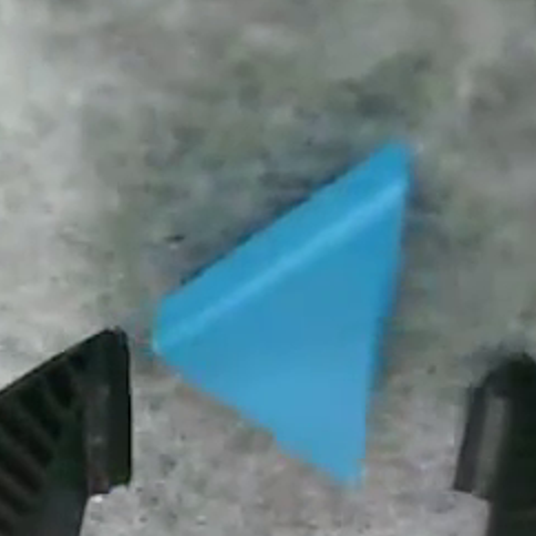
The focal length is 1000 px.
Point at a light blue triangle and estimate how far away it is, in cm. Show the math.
Position in the image: (300, 311)
Opposite edges: (196, 274), (391, 314)
Apparent size = √((391 − 196)² + (314 − 274)²) = 199 px
Physical size ≈ 2.1 cm
Depth = focal length × physical size / apparent size = 1000 × 2.1 / 199 = 10.6 cm
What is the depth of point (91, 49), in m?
0.10
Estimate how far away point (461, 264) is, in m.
0.11
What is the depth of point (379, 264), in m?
0.10
